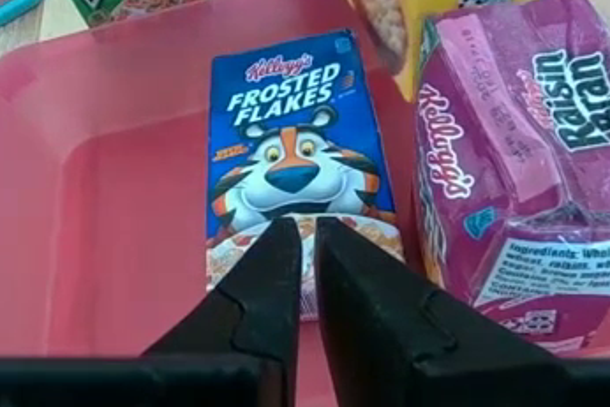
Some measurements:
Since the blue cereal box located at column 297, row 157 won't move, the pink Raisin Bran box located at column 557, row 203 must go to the left in the image to meet it.
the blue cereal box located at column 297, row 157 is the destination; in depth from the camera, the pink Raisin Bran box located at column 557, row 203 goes farther
